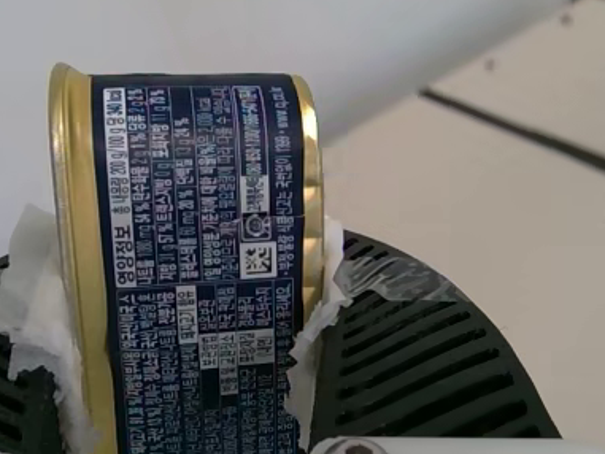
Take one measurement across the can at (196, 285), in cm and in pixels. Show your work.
Real size: about 4.4 cm
Endpoints: (68, 297), (321, 274)
Size in the image = sqrt((321 - 68)^2 + (297 - 274)^2) = 254 px
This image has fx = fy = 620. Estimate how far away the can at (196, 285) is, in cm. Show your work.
Distance = focal length * real size / size in the image = 620 * 4.4 / 254 = 10.7 cm
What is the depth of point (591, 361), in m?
0.381
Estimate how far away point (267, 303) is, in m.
0.110
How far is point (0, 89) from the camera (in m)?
0.389
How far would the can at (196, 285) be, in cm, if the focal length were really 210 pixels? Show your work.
Distance = focal length * real size / size in the image = 210 * 4.4 / 254 = 3.6 cm
